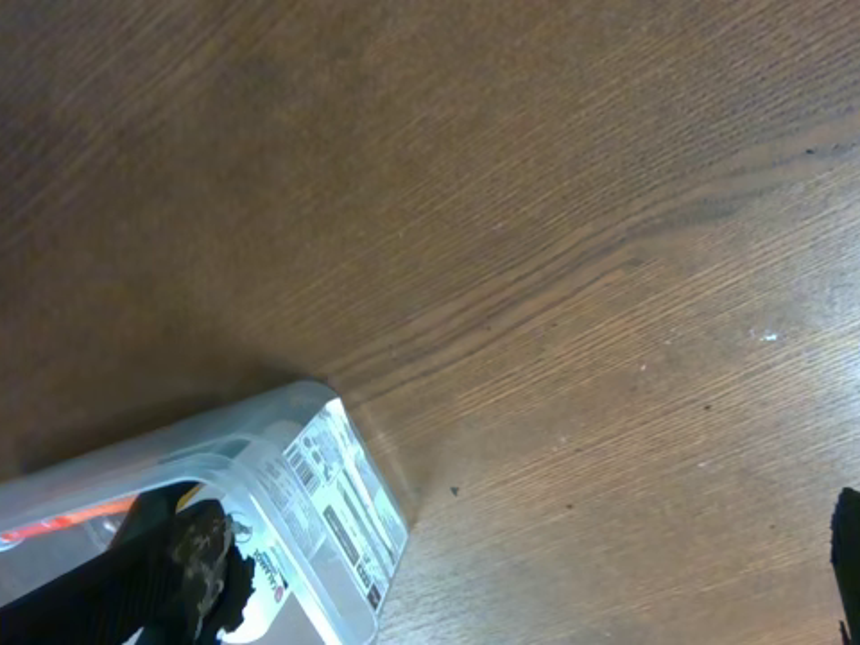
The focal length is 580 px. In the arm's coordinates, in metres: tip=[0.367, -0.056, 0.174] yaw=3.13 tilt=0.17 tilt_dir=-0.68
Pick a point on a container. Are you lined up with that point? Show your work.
Container: at (273, 454)
Going straight down, the gripper lands at: (565, 271)
Offset right in the picture ≈ -0.115 m
Offset up in the picture ≈ -0.066 m
Picture right, in the arm's axes = (cos(yaw), sin(yaw)) = (cos(3.13), sin(3.13)) = (-1.000, 0.012)
Picture up, in the arm's axes = (-sin(yaw), cos(yaw)) = (-0.012, -1.000)
Move = offset right · picture right + offset up · picture up = -0.115 · (-1.000, 0.012) + (-0.066) · (-0.012, -1.000) = (0.116, 0.065) m
Target = tip + move = (0.367, -0.056) + (0.116, 0.065) = (0.483, 0.009) m
Length of the move = √(0.116² + 0.065²) = 0.133 m
Lined up (within 0.02 m)? 0.133 ≥ 0.02, so no
